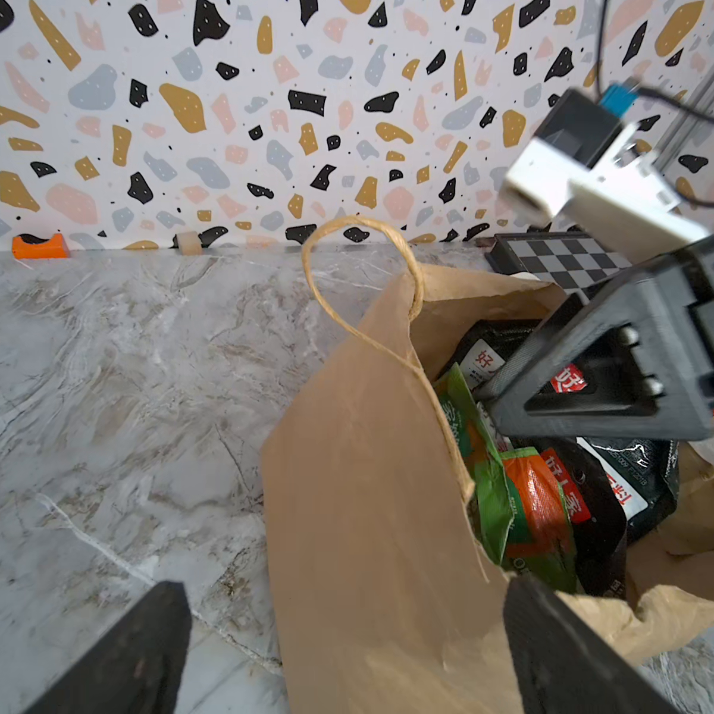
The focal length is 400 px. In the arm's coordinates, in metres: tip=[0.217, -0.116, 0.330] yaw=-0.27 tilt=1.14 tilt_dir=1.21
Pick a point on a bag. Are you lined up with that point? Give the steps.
Bag: at (389, 588)
Going straight down, the gripper lands at: (283, 671)
Gap right in the picture ≈ 0.039 m
Gap up in the picture ≈ 0.021 m
Picture right, in the arm's axes = (cos(yaw), sin(yaw)) = (cos(-0.27), sin(-0.27)) = (0.964, -0.267)
Picture up, in the arm's axes = (-sin(yaw), cos(yaw)) = (0.267, 0.964)
Move = gap right * picture right + gap up * picture up = 0.039 * (0.964, -0.267) + 0.021 * (0.267, 0.964) = (0.043, 0.010) m
New position = tip + move = (0.217, -0.116) + (0.043, 0.010) = (0.260, -0.106) m
Distance to move = sqrt(0.043^2 + 0.010^2) = 0.044 m
Lined up (within 0.02 m)? 0.044 >= 0.02, so no
